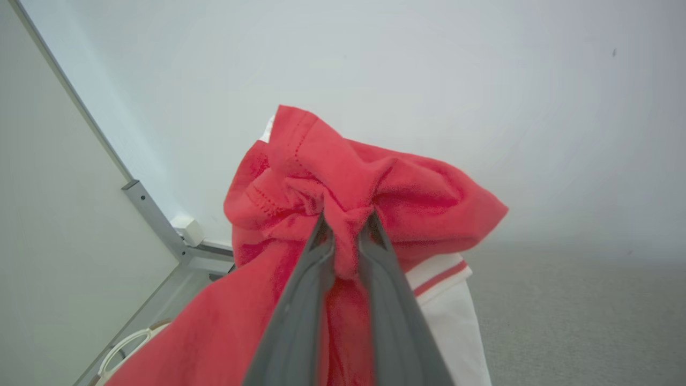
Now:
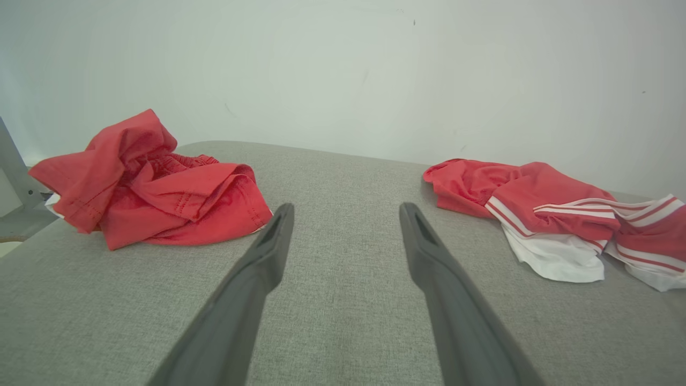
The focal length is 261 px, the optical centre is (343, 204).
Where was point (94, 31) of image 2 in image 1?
[194, 102]
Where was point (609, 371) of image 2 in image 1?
out of view
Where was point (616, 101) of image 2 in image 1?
out of view
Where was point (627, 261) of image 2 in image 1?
out of view
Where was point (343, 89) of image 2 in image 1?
[484, 145]
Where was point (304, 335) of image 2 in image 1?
out of view
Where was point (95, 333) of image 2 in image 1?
out of view
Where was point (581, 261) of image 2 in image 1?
out of view
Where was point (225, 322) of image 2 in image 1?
on the gripper
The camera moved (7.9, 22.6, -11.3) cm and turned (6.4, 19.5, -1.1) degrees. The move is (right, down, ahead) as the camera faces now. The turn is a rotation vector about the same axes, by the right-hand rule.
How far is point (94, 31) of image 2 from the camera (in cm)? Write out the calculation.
Same point in image 1: (194, 102)
Lens distortion: too large to triangulate
Depth by eye: about 56.8 cm
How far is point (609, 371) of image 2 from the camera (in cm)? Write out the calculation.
Same point in image 1: out of view, so can't triangulate
Depth by eye: about 18.9 cm
